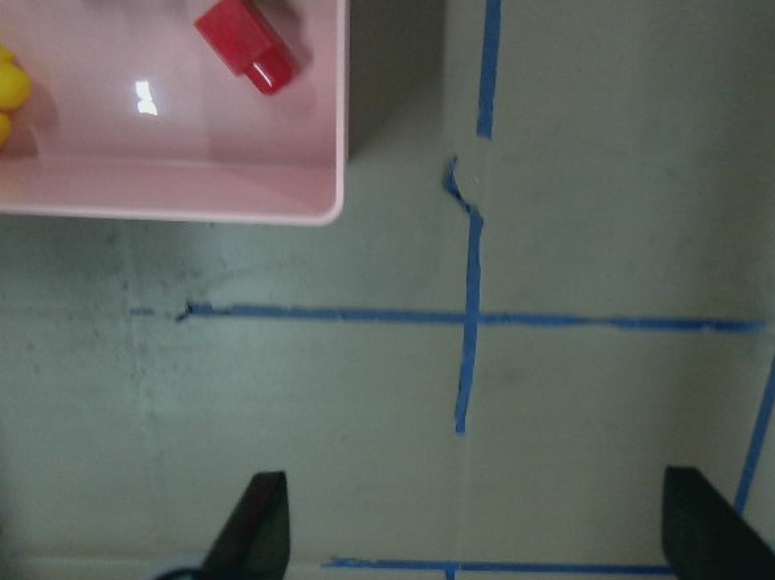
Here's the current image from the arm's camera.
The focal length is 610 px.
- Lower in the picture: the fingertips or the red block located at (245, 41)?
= the fingertips
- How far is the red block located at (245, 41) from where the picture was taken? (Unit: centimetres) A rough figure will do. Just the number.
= 36
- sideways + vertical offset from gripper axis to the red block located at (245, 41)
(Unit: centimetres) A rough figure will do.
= 12 to the left, then 17 up
